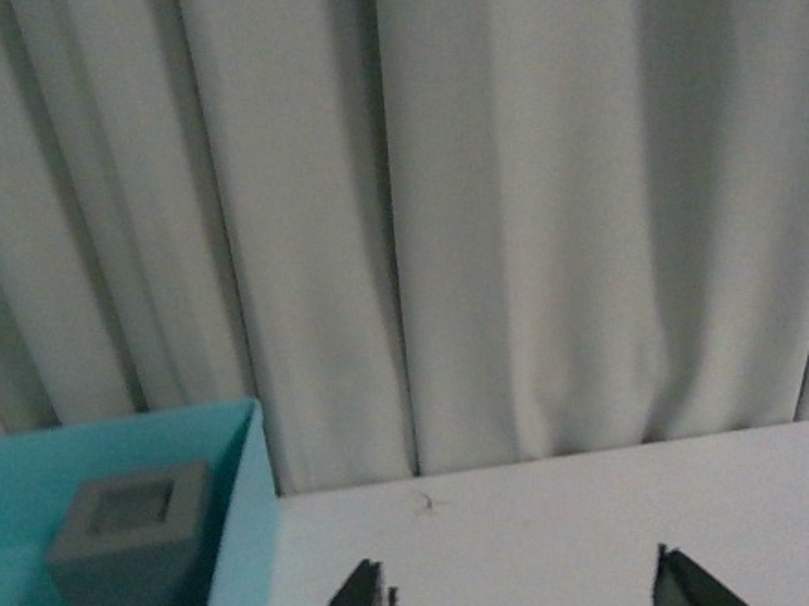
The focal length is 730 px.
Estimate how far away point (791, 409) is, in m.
0.610
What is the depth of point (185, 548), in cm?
45.3
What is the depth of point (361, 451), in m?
0.605
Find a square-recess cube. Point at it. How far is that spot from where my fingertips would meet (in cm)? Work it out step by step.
Where the fingertips would meet: at (486, 571), depth ≈ 10.0 cm
Square-recess cube: at (125, 564), depth ≈ 45.1 cm
Ahead = object depth − fingertip depth = 45.1 − 10.0 = 35.1 cm
Right of the fingertips ≈ -19.7 cm
Down from the fingertips ≈ 7.5 cm
Straight-line distance = √(ahead² + right² + down²) = √(35.1² + (-19.7)² + 7.5²) = 40.9 cm
